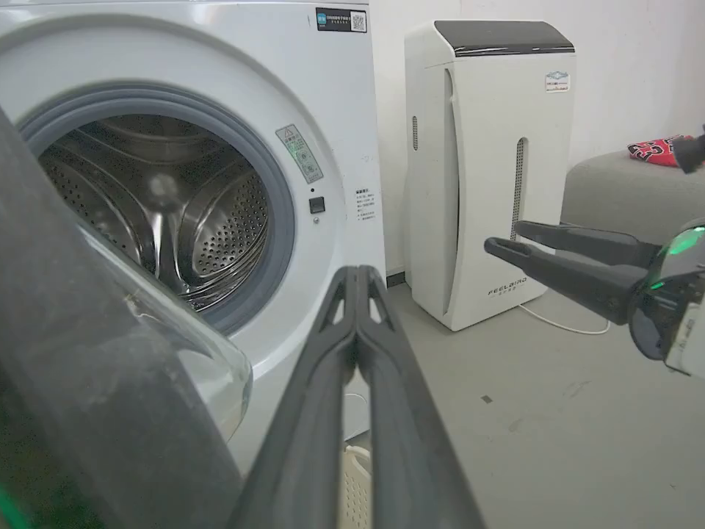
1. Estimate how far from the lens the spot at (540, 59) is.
75.8cm
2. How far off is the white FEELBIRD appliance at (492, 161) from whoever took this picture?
78.5cm
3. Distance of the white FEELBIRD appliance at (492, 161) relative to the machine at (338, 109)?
46.8cm
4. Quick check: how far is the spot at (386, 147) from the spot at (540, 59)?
43.8cm
